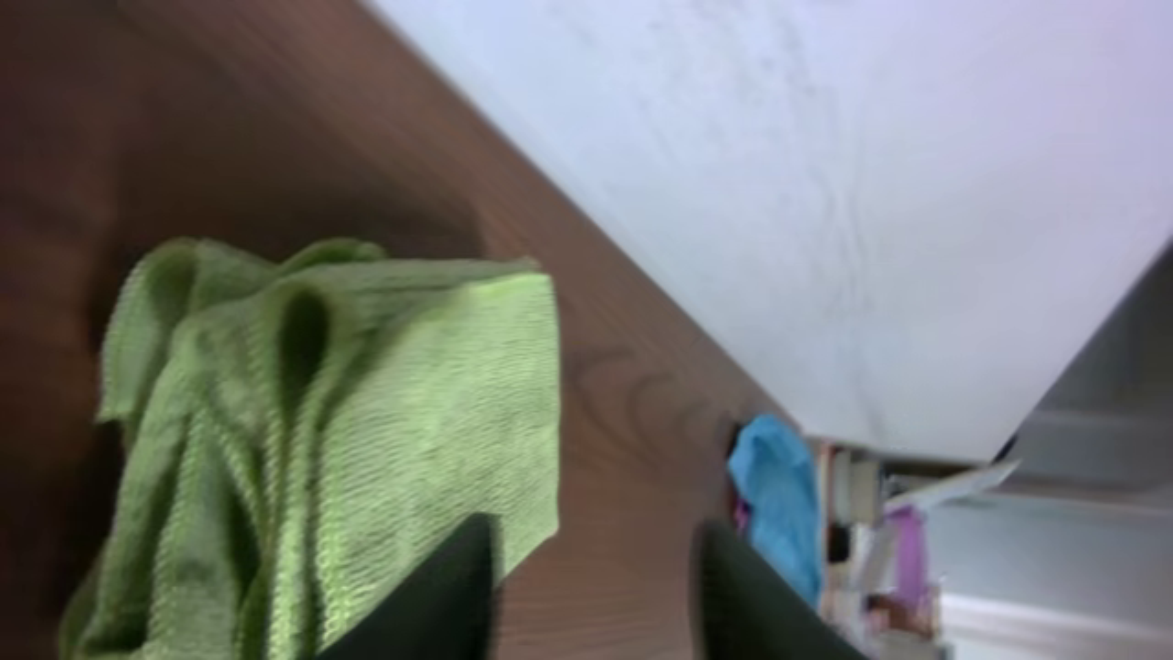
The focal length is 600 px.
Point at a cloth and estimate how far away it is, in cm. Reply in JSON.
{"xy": [332, 382], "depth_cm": 13.8}
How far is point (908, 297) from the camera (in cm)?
56.8
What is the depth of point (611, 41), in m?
0.296
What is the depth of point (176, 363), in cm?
13.7
